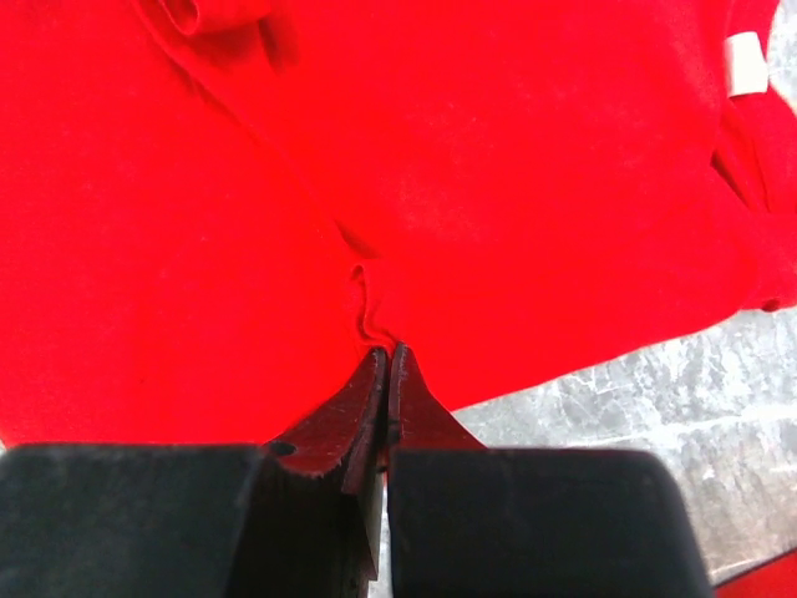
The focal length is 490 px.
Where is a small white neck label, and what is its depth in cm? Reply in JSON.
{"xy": [745, 62], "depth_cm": 21.7}
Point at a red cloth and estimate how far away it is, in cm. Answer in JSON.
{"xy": [255, 192], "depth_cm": 20.4}
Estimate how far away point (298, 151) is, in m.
0.201
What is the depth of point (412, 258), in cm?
21.8
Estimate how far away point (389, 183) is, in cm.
21.1
